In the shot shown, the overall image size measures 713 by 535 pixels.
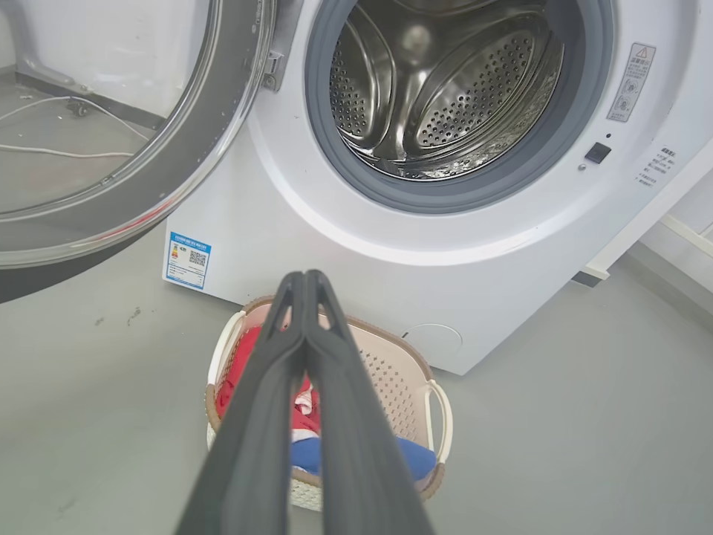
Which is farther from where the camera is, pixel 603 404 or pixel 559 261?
pixel 603 404

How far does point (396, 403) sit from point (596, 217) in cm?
38.7

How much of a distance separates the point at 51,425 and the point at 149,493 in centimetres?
15.9

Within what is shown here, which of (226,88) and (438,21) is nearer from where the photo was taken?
(226,88)

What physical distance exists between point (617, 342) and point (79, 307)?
4.514 feet

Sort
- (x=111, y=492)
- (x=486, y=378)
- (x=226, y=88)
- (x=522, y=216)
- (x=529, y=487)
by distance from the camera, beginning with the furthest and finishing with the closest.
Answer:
(x=486, y=378), (x=529, y=487), (x=522, y=216), (x=111, y=492), (x=226, y=88)

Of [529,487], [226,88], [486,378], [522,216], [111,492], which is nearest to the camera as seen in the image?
[226,88]

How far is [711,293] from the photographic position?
166.7 cm

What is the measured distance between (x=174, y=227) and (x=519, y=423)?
74.9 cm

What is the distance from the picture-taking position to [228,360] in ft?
1.514

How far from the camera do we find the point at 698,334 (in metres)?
1.409

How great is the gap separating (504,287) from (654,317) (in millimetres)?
1142

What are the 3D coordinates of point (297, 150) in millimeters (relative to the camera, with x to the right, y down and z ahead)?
(-81, -158, 483)

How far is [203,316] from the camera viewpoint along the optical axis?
0.640 m

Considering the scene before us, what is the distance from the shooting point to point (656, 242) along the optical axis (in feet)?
5.592

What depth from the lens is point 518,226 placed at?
1.779ft

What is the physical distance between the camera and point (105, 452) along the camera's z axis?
0.439 metres

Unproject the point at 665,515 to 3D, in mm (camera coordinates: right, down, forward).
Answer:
(602, 483, 732)

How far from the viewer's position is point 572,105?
439 millimetres

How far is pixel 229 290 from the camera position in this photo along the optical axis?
63.1 cm

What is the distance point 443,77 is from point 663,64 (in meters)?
0.431

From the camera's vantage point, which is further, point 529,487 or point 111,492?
point 529,487

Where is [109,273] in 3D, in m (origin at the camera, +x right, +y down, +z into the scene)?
(-0.458, 0.011, 0.628)
